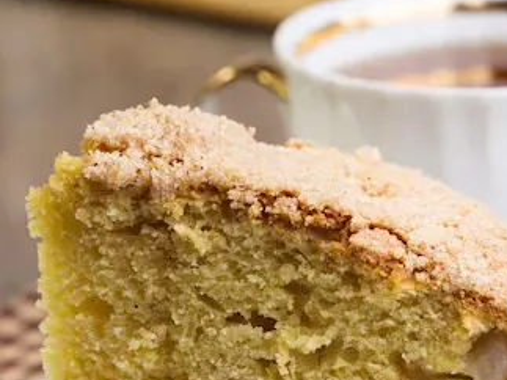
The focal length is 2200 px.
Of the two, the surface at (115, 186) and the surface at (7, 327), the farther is the surface at (7, 327).
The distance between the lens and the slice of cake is 39.4 cm.
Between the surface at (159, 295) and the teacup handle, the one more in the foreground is the surface at (159, 295).
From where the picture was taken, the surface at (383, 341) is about 38.7 cm away.
